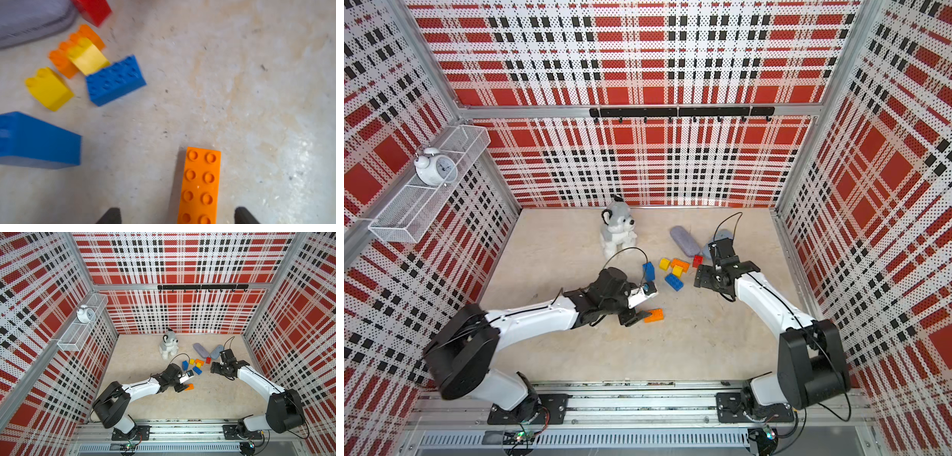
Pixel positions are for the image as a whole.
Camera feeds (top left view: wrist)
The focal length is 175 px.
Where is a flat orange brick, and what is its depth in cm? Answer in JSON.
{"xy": [199, 190], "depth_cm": 14.9}
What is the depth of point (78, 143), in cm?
19.5
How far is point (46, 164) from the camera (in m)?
0.167
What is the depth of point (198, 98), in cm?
19.8
